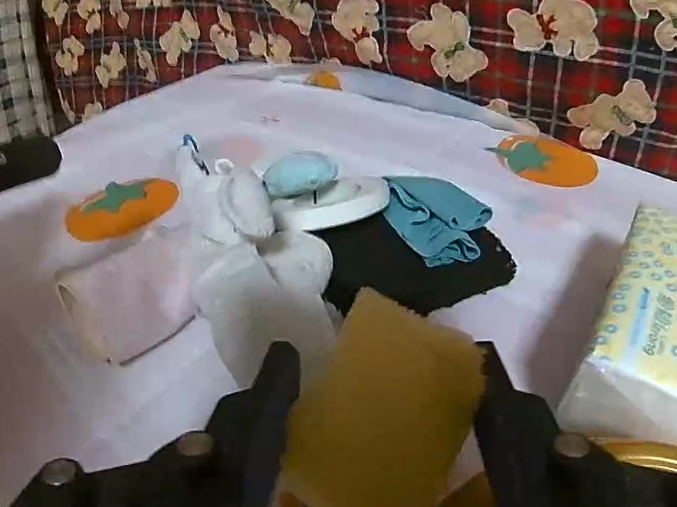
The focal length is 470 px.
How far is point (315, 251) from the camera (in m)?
0.20
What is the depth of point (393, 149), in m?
0.37
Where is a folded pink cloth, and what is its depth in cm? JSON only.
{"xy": [121, 296], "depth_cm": 18.2}
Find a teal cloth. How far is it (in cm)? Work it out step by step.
Pixel: (435, 215)
Edges: (386, 219), (486, 225)
Size in pixels = √((486 − 386)² + (225 − 219)²) = 100 px
True size ≈ 5.0 cm
Distance from the camera = focal length × true size ÷ size in pixels = 470 × 5.0 ÷ 100 = 23.5 cm
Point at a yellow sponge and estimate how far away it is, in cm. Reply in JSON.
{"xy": [382, 426], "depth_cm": 10.4}
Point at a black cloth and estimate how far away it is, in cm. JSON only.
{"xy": [420, 269], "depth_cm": 21.9}
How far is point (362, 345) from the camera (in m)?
0.11
